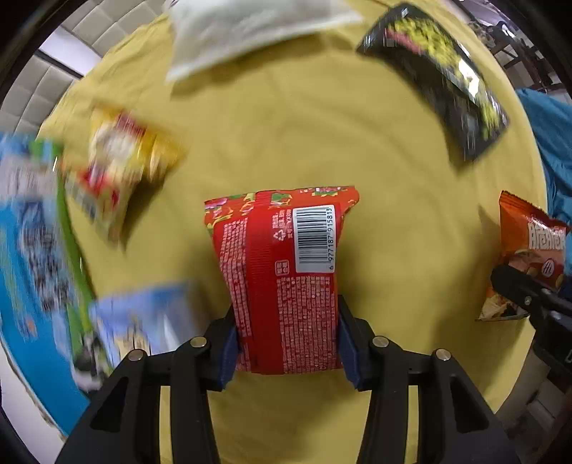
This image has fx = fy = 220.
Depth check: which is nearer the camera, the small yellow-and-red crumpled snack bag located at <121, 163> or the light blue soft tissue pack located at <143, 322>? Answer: The small yellow-and-red crumpled snack bag.
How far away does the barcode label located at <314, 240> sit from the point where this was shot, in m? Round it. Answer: 0.08 m.
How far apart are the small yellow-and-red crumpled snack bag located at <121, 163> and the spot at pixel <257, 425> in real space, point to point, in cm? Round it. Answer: 21 cm.
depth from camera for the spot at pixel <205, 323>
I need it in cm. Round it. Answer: 12 cm.
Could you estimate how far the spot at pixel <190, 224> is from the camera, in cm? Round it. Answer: 12 cm.
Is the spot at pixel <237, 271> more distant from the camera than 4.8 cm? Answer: Yes.
